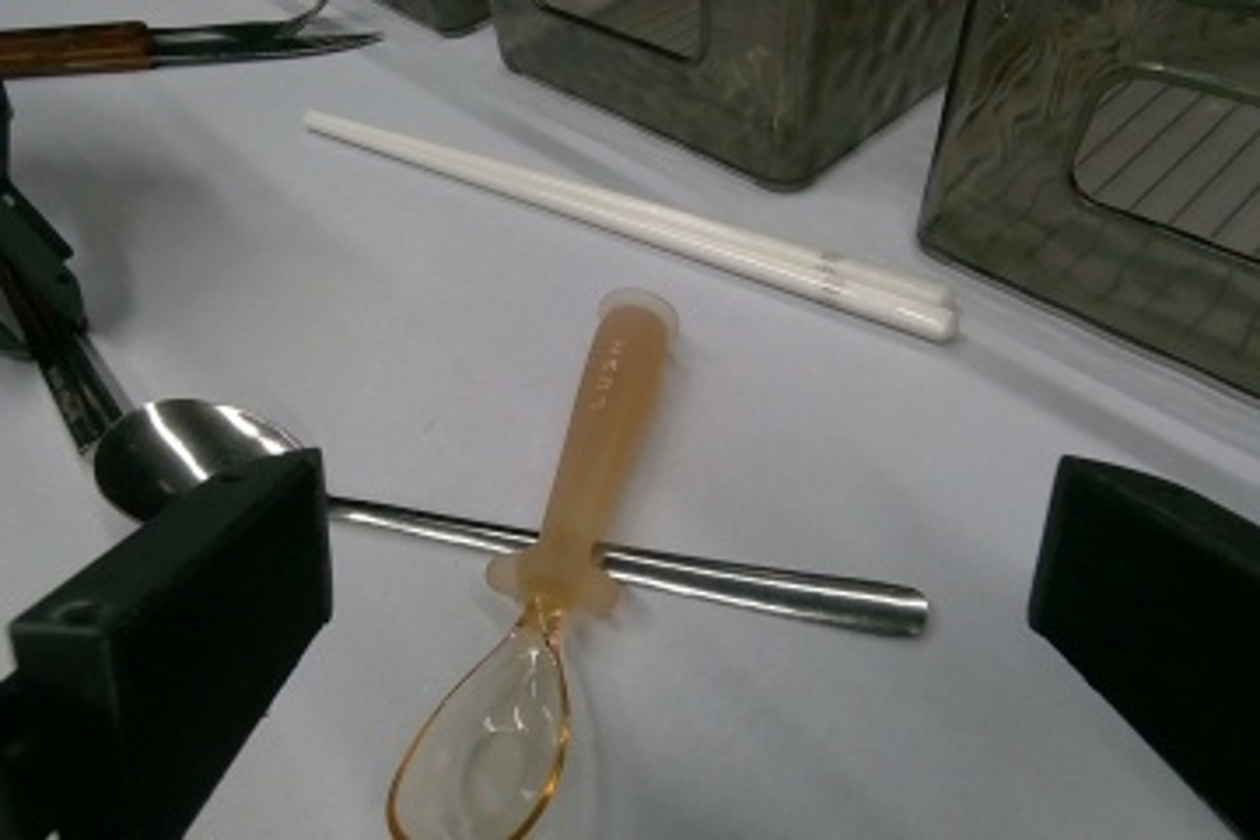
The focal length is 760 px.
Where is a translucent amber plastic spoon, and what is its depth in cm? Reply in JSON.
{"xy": [474, 782], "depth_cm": 13.5}
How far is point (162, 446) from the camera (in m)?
0.177
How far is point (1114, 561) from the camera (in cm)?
7.7
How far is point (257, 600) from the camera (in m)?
0.072
